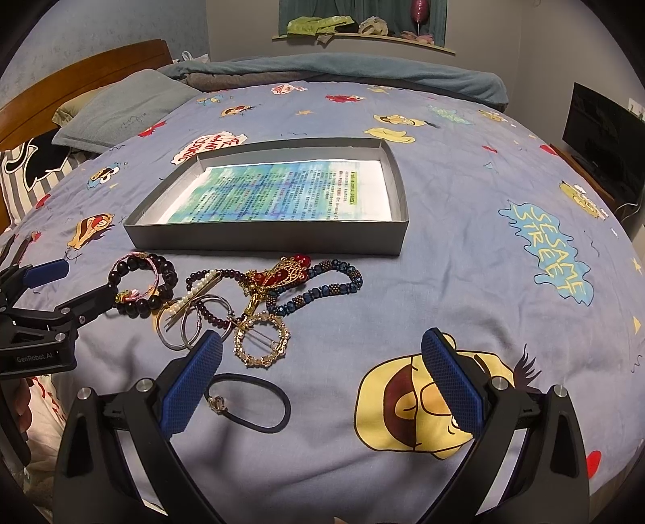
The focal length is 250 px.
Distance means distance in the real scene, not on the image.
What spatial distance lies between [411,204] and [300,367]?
20.0 centimetres

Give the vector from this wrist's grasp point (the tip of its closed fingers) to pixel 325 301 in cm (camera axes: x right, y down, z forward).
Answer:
(0.4, -1.1, 4.4)

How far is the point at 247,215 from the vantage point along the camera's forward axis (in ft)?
0.843

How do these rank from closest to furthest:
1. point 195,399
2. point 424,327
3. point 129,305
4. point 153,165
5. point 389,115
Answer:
point 195,399
point 424,327
point 129,305
point 153,165
point 389,115

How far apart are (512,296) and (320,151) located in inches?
11.55

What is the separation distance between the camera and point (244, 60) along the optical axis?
910 mm

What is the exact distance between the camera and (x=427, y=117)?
0.518m

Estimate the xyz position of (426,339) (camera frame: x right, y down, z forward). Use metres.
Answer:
(0.050, 0.035, 0.103)

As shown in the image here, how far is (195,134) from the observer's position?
1.655ft

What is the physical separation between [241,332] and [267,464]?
9.3cm

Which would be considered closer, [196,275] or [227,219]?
[196,275]

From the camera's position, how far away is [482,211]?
242mm

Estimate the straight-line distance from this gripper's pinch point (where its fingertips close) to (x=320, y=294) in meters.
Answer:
0.049

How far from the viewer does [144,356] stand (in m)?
0.157

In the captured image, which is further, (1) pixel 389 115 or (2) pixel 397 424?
(1) pixel 389 115

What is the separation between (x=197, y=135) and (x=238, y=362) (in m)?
0.575

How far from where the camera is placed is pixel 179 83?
2.845 ft

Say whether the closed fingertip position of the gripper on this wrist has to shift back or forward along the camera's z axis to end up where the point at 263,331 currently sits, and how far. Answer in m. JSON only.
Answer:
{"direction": "forward", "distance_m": 0.034}

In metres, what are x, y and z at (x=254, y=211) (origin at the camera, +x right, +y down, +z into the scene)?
(-0.070, -0.057, 0.260)

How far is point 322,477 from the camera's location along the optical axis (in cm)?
10.6

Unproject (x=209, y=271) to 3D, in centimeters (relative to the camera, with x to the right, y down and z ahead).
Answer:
(-9.6, 0.6, 20.1)

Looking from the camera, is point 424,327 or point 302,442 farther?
point 424,327

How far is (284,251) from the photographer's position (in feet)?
0.692

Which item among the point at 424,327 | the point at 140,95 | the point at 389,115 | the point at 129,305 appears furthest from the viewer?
the point at 140,95

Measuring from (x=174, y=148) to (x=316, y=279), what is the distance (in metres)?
0.501

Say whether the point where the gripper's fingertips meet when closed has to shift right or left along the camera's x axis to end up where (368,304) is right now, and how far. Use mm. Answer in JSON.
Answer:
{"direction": "right", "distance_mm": 33}
